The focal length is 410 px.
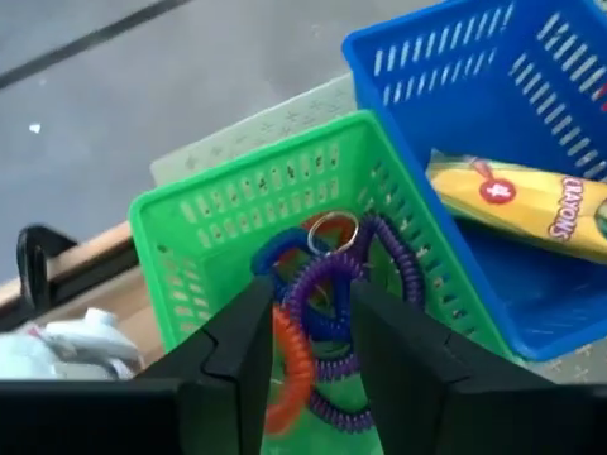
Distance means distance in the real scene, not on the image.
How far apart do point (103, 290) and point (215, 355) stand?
12.97 inches

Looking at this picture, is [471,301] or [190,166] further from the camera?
[190,166]

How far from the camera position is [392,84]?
0.710 ft

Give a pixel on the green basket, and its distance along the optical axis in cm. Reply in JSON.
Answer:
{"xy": [232, 221], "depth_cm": 19.7}

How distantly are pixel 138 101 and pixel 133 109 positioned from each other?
0.04m

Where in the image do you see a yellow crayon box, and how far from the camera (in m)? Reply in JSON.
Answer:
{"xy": [548, 215], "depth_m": 0.187}

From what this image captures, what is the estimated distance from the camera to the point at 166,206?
16.9cm

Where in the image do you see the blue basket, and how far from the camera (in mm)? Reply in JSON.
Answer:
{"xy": [497, 76], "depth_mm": 238}

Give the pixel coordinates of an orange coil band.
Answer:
[290,367]

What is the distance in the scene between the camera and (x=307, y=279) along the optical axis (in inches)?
6.83

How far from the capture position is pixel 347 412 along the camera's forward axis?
0.595ft

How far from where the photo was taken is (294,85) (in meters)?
1.46

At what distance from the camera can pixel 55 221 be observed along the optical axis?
51.79 inches

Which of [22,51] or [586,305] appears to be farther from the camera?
[22,51]

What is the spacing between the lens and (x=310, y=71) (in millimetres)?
1480

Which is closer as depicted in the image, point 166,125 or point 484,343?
point 484,343

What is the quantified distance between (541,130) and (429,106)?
0.200 ft

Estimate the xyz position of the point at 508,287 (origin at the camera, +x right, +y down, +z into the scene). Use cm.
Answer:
(9.7, 2.9, 20.2)

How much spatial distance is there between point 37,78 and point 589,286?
6.157ft

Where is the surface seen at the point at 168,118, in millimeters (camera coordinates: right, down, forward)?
(-484, -392, 1434)

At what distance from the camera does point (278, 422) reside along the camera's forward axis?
0.539 feet
